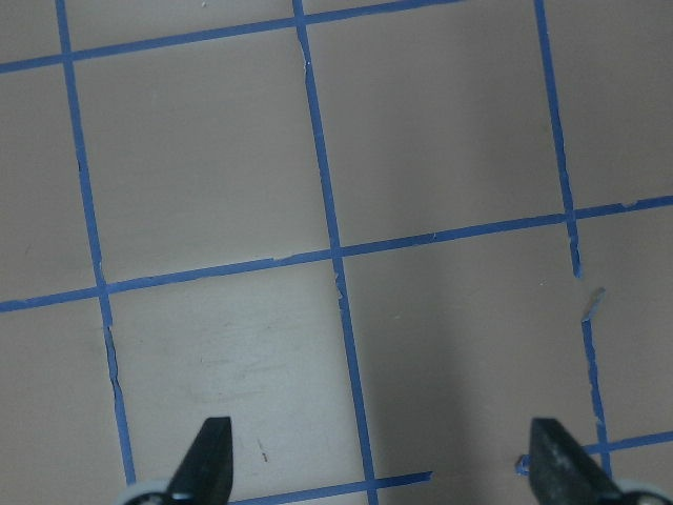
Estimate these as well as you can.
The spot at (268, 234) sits four hundred ninety-nine millimetres from the camera.
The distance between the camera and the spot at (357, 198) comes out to four hundred ninety-nine millimetres.
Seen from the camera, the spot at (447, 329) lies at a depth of four hundred ninety-nine millimetres.
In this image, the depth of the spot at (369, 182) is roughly five hundred millimetres.
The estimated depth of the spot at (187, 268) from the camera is four hundred ninety-eight millimetres.
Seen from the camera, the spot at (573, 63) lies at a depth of five hundred one millimetres.
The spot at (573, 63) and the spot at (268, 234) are three hundred sixty millimetres apart.
